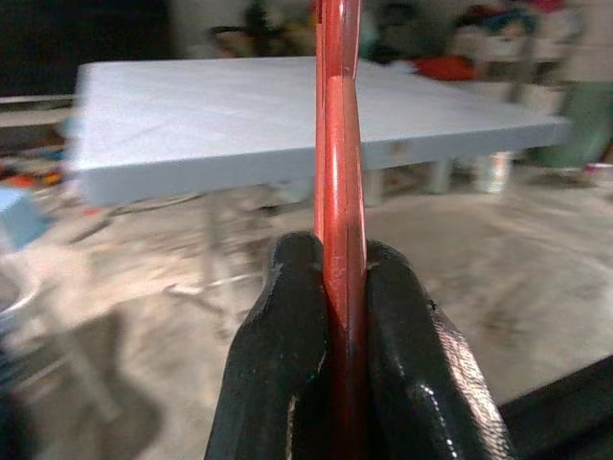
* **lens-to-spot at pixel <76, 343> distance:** 1072 millimetres
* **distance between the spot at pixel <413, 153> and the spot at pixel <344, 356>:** 507 millimetres
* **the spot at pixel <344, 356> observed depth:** 68 millimetres
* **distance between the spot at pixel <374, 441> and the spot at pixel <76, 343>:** 1234 millimetres
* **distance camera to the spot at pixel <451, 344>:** 61 millimetres
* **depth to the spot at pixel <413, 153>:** 540 millimetres
